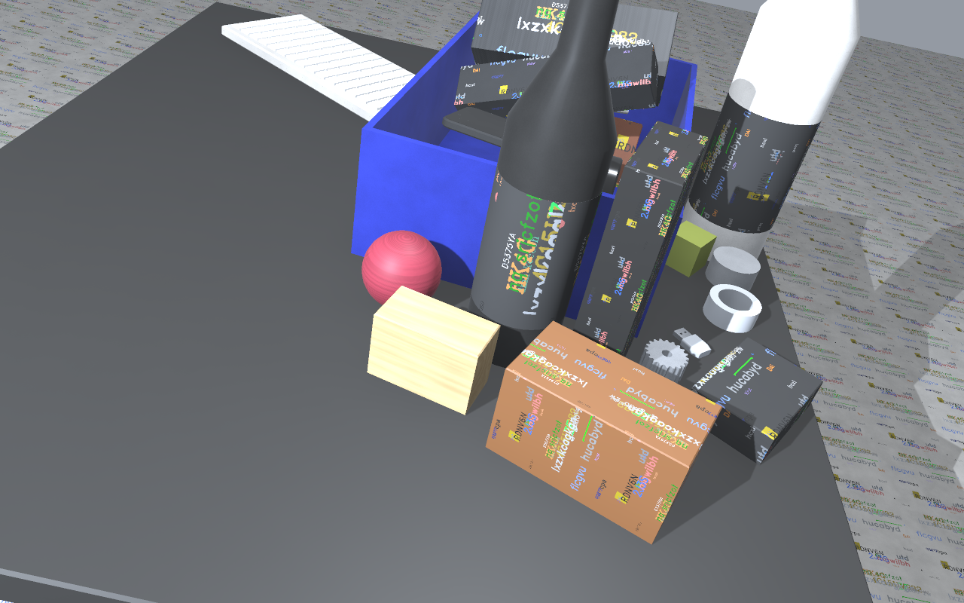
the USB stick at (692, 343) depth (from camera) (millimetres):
662
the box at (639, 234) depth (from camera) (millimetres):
510
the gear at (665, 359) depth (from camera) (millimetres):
619
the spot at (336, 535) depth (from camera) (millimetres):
463
